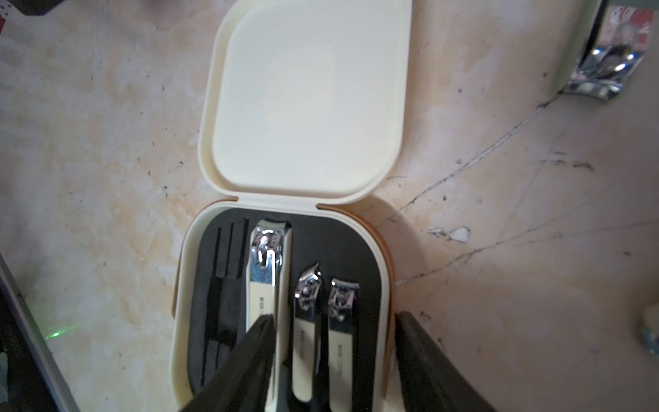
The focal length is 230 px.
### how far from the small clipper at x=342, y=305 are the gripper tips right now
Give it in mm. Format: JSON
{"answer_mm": 12}

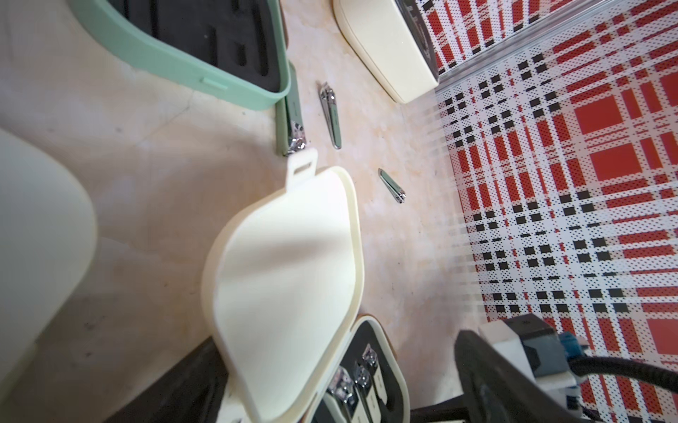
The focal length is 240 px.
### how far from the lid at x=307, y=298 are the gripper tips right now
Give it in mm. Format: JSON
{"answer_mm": 46}

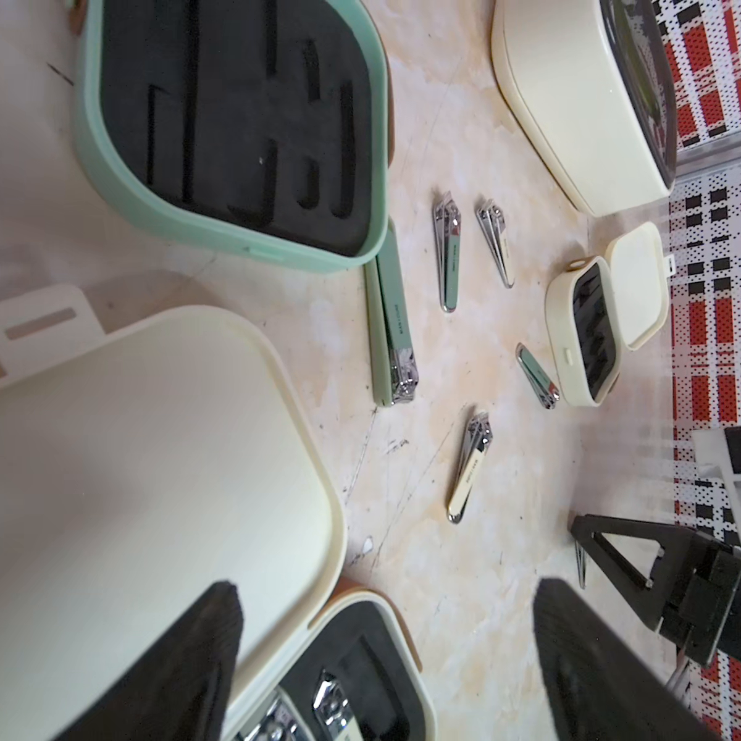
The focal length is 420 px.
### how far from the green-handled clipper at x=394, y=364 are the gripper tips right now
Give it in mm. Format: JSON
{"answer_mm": 107}

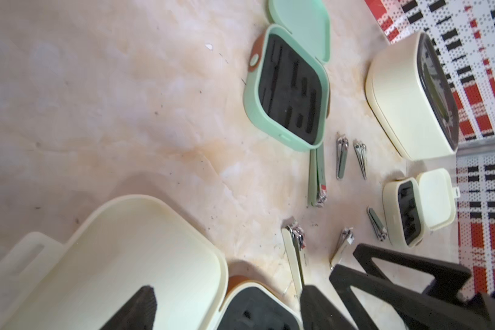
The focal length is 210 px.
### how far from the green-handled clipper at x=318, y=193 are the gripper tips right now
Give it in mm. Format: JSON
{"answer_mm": 182}

